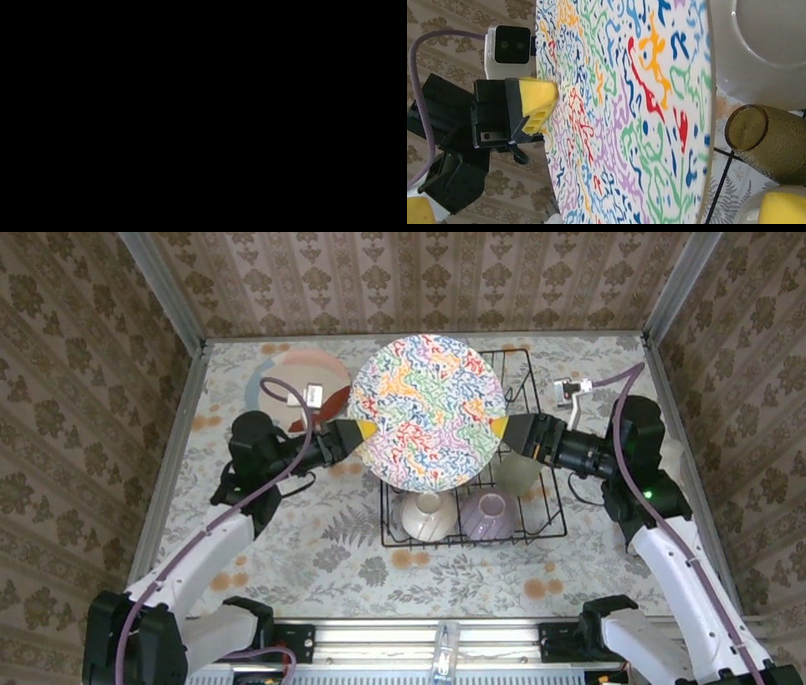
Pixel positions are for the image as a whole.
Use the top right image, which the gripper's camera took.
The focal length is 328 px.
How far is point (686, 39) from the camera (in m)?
0.098
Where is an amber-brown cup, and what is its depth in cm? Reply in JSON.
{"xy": [778, 140], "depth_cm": 29.3}
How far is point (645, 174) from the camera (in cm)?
13.5
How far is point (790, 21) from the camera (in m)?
0.331
